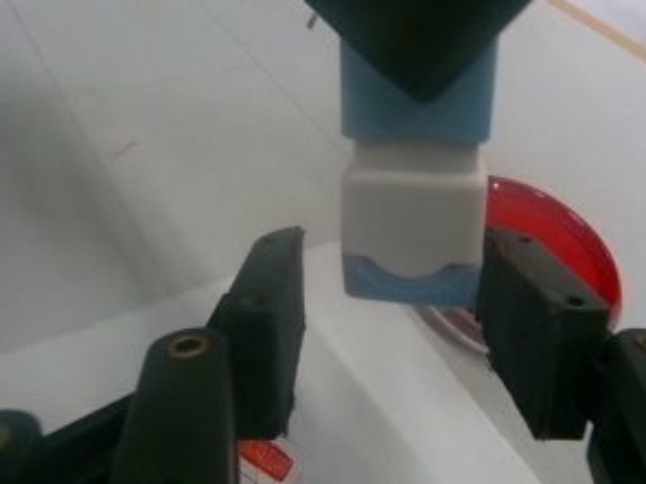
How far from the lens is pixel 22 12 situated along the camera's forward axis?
230mm

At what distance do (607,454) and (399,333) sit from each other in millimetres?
90

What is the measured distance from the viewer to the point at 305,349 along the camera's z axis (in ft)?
0.472

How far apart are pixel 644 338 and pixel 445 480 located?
8.0 centimetres

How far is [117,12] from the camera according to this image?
0.245 m

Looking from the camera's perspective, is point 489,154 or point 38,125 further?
point 489,154

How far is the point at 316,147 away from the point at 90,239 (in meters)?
0.096

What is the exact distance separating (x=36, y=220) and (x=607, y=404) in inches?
6.44

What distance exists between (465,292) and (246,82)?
0.599 ft

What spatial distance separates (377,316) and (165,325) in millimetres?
65

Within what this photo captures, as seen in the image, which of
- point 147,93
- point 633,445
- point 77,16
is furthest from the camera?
point 77,16

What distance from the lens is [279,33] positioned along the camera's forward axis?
0.863ft

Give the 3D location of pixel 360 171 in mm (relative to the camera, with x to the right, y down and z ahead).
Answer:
(7, -12, 83)

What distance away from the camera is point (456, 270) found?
0.083 metres

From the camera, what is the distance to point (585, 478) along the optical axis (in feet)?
0.435

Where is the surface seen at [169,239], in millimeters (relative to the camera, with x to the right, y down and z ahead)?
(-51, -1, 161)

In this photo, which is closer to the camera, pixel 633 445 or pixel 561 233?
pixel 633 445

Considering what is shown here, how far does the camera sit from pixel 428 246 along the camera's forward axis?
0.085 metres

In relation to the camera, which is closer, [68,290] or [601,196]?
[68,290]

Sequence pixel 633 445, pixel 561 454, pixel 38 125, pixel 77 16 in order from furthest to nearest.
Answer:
pixel 77 16 > pixel 38 125 > pixel 561 454 > pixel 633 445

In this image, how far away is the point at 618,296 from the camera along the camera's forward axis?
6.27 inches

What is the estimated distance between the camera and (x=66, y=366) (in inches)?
5.08

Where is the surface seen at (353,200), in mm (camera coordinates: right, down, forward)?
(6, -7, 85)
